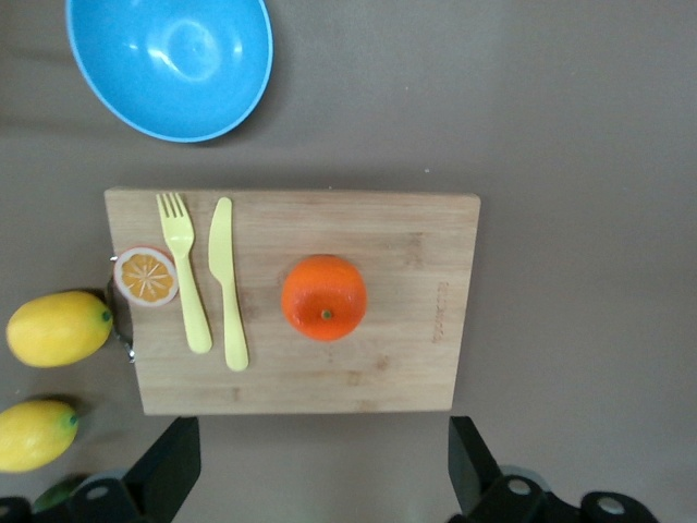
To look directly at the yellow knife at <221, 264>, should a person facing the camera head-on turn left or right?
Right.

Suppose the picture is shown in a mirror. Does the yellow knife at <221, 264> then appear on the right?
Yes.

